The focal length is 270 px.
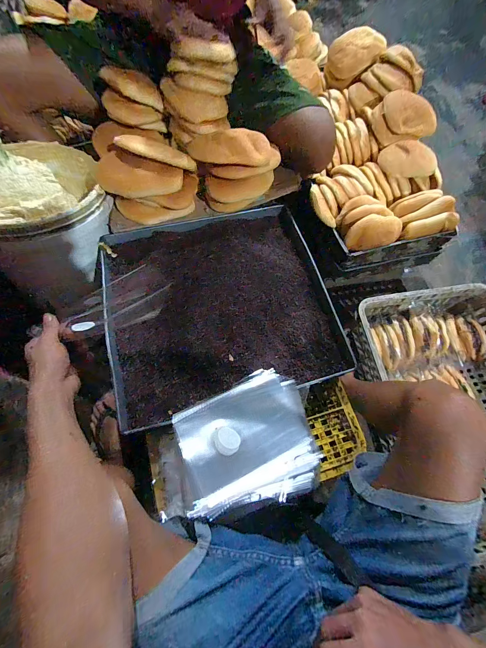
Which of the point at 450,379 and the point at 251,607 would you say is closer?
the point at 251,607

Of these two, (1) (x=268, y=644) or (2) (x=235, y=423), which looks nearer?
(1) (x=268, y=644)

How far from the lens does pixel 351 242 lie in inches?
29.58

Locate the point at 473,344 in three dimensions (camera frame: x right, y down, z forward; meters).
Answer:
(0.678, 0.062, 0.803)

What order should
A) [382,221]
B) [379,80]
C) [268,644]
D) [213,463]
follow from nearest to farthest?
[268,644] < [213,463] < [382,221] < [379,80]

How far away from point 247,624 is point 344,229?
80.3cm

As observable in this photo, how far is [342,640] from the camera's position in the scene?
0.913ft

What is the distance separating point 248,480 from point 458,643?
0.276 meters

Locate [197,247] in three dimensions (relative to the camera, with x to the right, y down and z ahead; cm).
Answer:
(-10.6, -17.8, 63.8)

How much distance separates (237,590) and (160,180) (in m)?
0.729

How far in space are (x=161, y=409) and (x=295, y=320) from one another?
1.104ft

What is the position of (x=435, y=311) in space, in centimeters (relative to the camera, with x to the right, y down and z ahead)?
(56.4, -3.7, 79.9)

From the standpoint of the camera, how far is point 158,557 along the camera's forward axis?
1.090 ft

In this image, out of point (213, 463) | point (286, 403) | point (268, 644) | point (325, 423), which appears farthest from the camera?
point (325, 423)

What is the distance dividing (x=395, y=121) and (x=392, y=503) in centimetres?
100.2

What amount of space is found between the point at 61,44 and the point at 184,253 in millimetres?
552

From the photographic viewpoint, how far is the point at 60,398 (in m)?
0.328

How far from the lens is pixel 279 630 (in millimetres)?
328

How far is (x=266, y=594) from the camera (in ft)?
1.173

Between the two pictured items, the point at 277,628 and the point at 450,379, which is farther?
the point at 450,379

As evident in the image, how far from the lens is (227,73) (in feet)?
1.949

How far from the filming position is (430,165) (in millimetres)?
778

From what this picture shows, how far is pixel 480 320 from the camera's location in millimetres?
790
